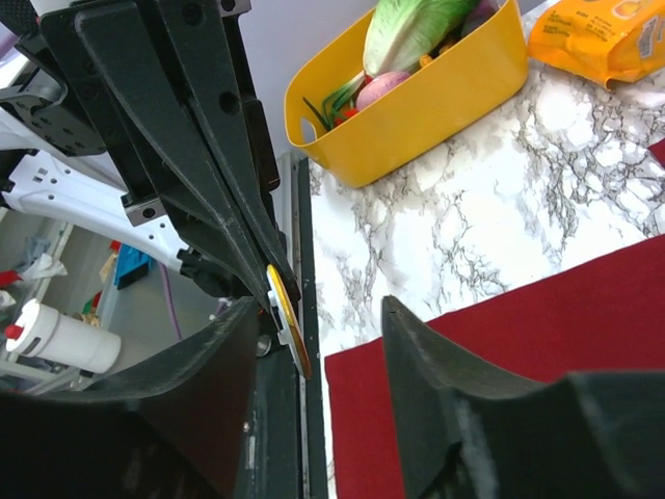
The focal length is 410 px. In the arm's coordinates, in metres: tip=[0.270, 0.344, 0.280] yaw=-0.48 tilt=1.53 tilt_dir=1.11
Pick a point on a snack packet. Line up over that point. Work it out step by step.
Snack packet: at (604, 41)
Where the gripper would land: (509, 442)
Error right in the image: about 0.191 m
Error up in the image: about 0.311 m
Image right, in the arm's axes = (cos(yaw), sin(yaw)) = (cos(-0.48), sin(-0.48)) = (0.887, -0.462)
Image up, in the arm's axes = (-sin(yaw), cos(yaw)) = (0.462, 0.887)
Move = error right * image right + error up * image up = 0.191 * (0.887, -0.462) + 0.311 * (0.462, 0.887) = (0.313, 0.188) m
Target = tip + move = (0.270, 0.344) + (0.313, 0.188) = (0.583, 0.532) m
Distance to move = sqrt(0.313^2 + 0.188^2) = 0.365 m
Lined up to begin with (within 0.02 m)? 0.365 >= 0.02, so no
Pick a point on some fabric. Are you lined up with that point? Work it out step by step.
Fabric: at (594, 316)
Where the gripper would land: (509, 442)
Error right in the image: about 0.092 m
Error up in the image: about 0.082 m
Image right, in the arm's axes = (cos(yaw), sin(yaw)) = (cos(-0.48), sin(-0.48)) = (0.887, -0.462)
Image up, in the arm's axes = (-sin(yaw), cos(yaw)) = (0.462, 0.887)
Move = error right * image right + error up * image up = 0.092 * (0.887, -0.462) + 0.082 * (0.462, 0.887) = (0.119, 0.030) m
Target = tip + move = (0.270, 0.344) + (0.119, 0.030) = (0.389, 0.374) m
Distance to move = sqrt(0.119^2 + 0.030^2) = 0.123 m
Lined up (within 0.02 m)? 0.123 >= 0.02, so no
